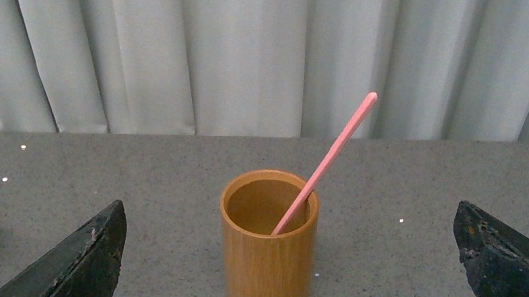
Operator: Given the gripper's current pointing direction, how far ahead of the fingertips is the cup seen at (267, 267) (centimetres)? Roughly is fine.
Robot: 14 cm.
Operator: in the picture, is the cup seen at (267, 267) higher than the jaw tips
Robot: No.
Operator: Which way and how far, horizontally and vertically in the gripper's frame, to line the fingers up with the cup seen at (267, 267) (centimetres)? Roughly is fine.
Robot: 1 cm right; 18 cm down.
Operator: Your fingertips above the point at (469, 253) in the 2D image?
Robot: Yes.
